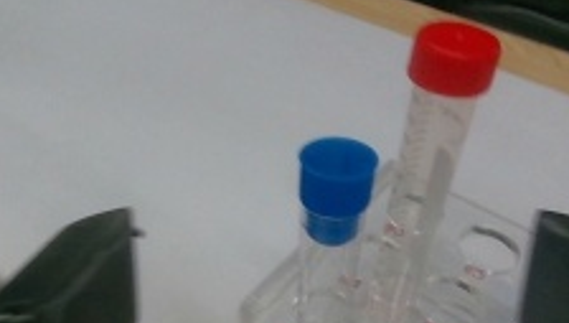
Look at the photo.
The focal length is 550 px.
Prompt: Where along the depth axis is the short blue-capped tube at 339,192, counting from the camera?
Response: 111 mm

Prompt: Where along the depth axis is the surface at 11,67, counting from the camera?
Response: 368 mm

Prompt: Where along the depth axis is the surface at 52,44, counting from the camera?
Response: 393 mm

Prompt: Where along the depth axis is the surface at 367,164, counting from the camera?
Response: 113 mm

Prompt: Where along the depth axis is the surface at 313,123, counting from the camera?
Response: 327 mm

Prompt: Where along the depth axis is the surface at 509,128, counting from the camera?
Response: 327 mm

